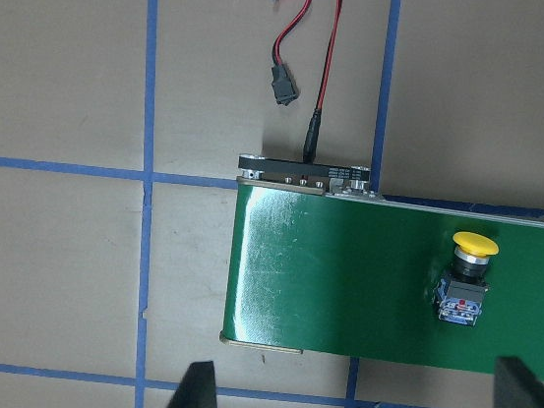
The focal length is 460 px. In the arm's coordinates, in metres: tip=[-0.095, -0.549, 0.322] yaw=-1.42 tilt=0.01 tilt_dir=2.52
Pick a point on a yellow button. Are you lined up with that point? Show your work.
Yellow button: pixel (475, 245)
Going straight down, the gripper lands at: (333, 234)
Gap right in the image: about 0.120 m
Gap up in the image: about -0.007 m
Image right, in the arm's axes = (cos(yaw), sin(yaw)) = (cos(-1.42), sin(-1.42)) = (0.150, -0.989)
Image up, in the arm's axes = (-sin(yaw), cos(yaw)) = (0.989, 0.150)
Move = gap right * image right + gap up * image up = 0.120 * (0.150, -0.989) + (-0.007) * (0.989, 0.150) = (0.011, -0.120) m
Goal = tip + move = (-0.095, -0.549) + (0.011, -0.120) = (-0.084, -0.669) m
Distance to move = sqrt(0.011^2 + (-0.120)^2) = 0.121 m
Lined up (within 0.02 m)? 0.121 >= 0.02, so no
